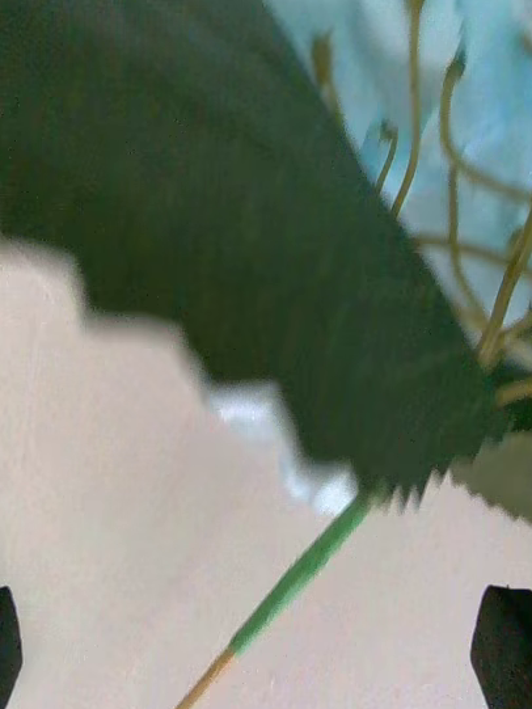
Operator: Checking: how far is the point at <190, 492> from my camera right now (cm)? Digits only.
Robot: 13.6
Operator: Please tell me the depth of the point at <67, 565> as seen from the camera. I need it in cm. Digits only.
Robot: 13.0
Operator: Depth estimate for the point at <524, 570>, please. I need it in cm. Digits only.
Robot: 15.2
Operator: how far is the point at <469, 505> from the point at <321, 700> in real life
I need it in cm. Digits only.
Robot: 6.8
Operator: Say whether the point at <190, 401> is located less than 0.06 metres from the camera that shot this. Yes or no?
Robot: no
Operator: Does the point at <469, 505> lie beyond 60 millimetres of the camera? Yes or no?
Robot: yes
